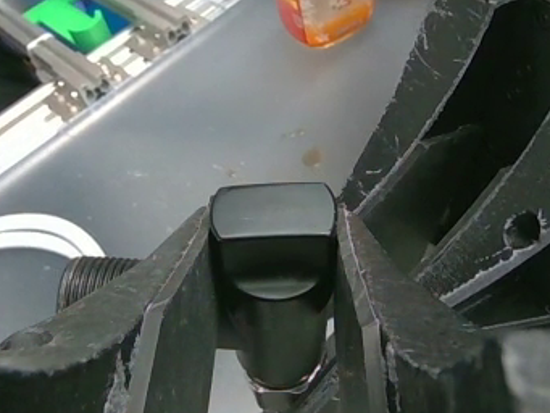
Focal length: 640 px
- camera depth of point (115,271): 15.1 centimeters
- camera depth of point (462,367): 4.1 centimeters
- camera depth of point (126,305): 9.2 centimeters
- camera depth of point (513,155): 17.6 centimeters
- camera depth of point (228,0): 77.8 centimeters
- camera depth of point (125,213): 59.9 centimeters
